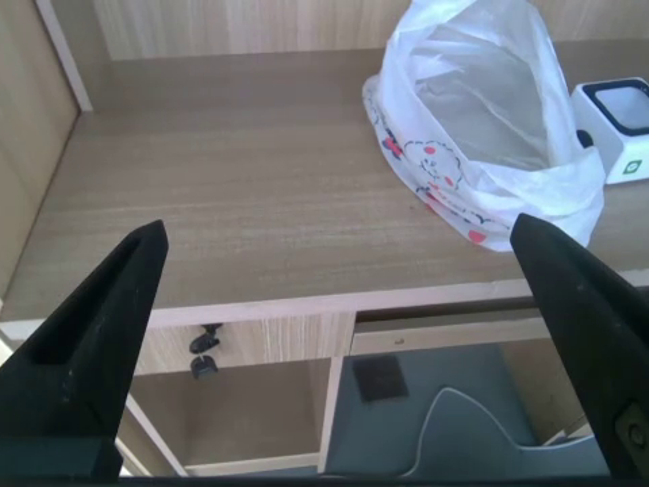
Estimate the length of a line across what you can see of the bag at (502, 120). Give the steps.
Real size ≈ 20.5 cm
Endpoints: (392, 167), (568, 93)
Apparent size = √((568 − 392)² + (167 − 93)²) = 191 px
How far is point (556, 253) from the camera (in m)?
0.11
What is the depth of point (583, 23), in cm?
72.5
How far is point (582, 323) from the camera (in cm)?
9.5
